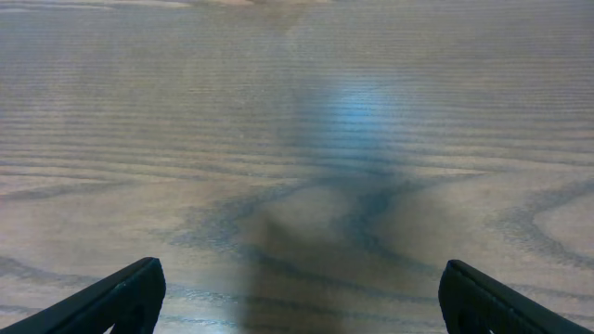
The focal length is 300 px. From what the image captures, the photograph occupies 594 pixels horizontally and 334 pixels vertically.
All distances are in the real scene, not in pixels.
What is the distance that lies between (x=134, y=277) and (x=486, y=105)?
10.02 inches

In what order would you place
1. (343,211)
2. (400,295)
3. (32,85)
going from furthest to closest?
(32,85) → (343,211) → (400,295)

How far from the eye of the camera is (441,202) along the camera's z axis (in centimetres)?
20.2

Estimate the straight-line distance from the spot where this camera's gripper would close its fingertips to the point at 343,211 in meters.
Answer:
0.110

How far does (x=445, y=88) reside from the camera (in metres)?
0.238

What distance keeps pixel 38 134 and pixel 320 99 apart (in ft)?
0.724

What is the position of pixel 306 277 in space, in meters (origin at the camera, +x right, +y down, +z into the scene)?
(0.005, 0.068, 0.185)

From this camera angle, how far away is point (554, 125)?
223 mm

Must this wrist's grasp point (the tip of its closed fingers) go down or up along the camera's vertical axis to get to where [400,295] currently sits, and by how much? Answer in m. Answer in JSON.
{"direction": "down", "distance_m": 0.043}

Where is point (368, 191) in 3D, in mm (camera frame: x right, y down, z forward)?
(48, 16, 206)

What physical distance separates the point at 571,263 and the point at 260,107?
23.1cm

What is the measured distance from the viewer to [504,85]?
0.782 ft

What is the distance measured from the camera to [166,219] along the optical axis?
0.201 meters

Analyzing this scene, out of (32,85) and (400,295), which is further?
(32,85)

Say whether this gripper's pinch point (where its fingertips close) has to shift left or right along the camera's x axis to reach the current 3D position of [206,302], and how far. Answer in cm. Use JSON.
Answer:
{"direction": "left", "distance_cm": 5.5}

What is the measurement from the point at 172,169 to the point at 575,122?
0.301 meters

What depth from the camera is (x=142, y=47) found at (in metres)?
0.263

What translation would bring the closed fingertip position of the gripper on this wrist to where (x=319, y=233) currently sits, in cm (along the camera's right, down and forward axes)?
(1.4, 0.9, 10.0)

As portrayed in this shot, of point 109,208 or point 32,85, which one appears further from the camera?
point 32,85

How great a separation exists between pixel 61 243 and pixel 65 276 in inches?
0.89

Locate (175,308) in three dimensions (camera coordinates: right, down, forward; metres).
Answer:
(-0.074, 0.085, 0.180)

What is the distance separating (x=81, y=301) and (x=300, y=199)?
148mm

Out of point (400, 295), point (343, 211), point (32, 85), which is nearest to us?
point (400, 295)

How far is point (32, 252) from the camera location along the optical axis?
19.5 centimetres

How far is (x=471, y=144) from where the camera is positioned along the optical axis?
218mm

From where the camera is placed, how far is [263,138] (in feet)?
0.735

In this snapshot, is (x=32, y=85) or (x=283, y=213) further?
(x=32, y=85)
